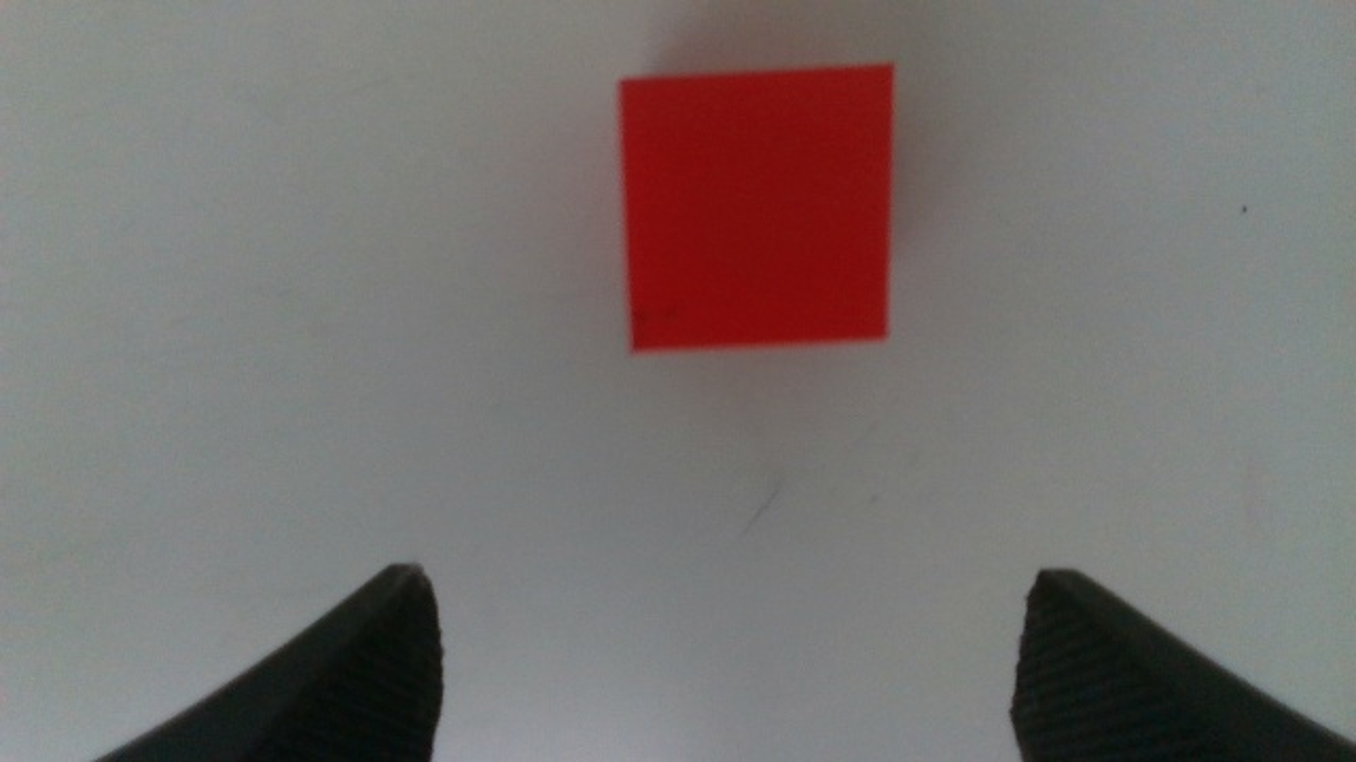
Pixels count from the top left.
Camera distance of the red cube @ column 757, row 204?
172 mm
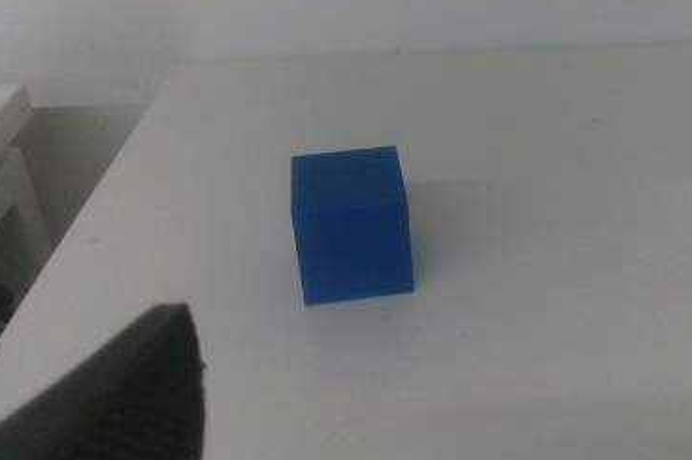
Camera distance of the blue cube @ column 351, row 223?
360 mm
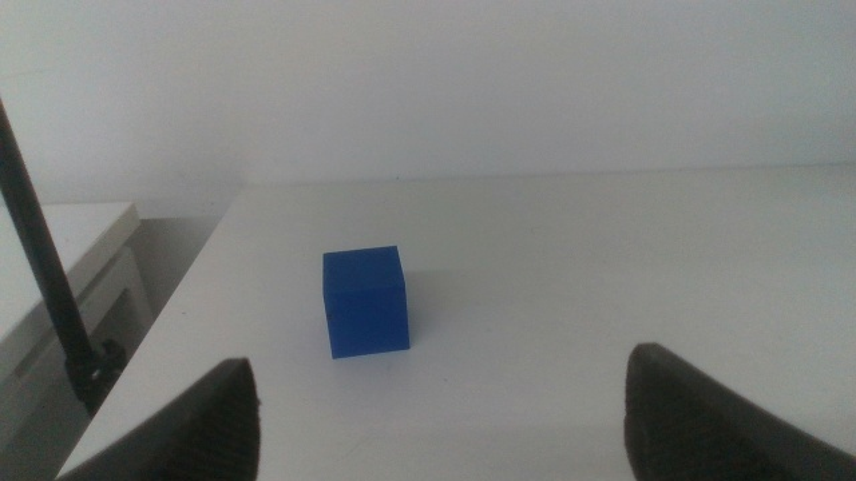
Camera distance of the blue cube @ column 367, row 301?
361 mm
